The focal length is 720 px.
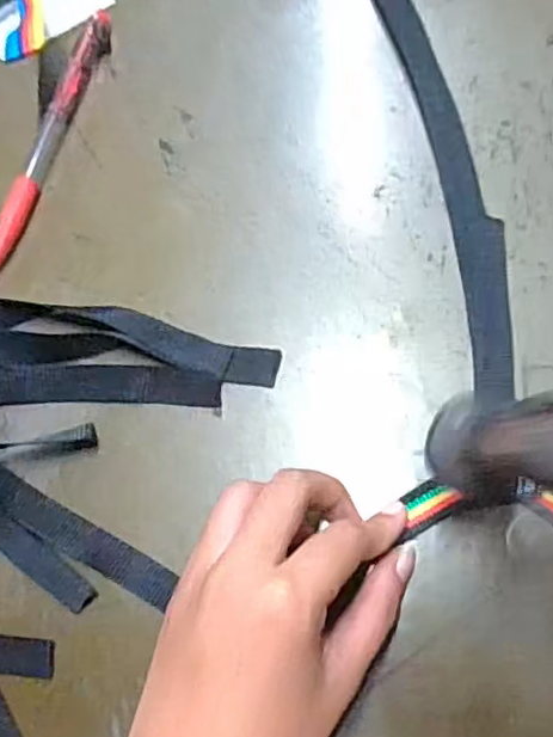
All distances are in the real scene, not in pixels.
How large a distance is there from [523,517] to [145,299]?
0.629 ft

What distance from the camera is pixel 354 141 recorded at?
0.35 meters

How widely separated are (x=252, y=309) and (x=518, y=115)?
0.477 ft

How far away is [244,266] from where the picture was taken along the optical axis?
1.114 ft

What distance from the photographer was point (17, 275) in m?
0.35

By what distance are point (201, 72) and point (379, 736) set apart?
312 mm

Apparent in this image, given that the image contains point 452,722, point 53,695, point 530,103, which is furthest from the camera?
point 530,103

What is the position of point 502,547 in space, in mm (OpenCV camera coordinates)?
(91, 72, 277)

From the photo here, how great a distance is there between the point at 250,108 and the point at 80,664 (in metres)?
0.27

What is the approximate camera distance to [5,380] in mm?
329

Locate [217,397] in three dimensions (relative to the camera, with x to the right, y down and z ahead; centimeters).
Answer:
(-2.5, 1.4, 31.9)

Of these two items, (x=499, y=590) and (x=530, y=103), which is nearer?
(x=499, y=590)

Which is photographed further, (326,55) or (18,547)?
(326,55)

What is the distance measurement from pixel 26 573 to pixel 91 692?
5.8cm

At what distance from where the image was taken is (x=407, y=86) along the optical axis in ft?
1.14

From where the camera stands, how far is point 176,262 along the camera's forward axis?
34.6cm

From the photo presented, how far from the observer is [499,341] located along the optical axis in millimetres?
306

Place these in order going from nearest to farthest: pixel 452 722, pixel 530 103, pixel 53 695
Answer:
pixel 452 722
pixel 53 695
pixel 530 103

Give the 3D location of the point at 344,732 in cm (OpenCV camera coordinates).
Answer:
(2.7, 14.7, 27.0)

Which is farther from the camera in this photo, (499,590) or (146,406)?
(146,406)

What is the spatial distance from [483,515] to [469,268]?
107 mm

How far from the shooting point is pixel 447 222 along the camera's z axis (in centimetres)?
32.7

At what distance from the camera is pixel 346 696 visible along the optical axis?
0.24 m
